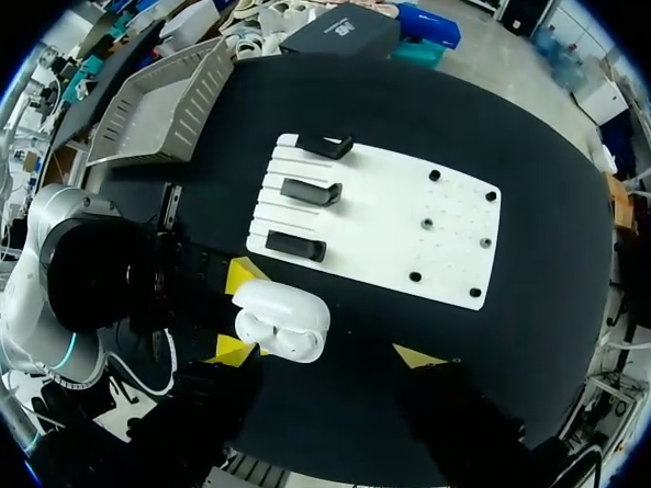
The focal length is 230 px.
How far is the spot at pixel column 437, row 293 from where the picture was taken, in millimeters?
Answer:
237
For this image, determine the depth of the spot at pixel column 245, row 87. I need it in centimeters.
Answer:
31.2
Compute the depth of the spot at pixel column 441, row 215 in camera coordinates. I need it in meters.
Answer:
0.243
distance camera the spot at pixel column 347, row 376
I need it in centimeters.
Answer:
25.1
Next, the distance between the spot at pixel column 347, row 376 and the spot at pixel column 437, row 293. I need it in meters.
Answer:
0.148
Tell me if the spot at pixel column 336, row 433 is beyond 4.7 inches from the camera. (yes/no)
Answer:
Yes
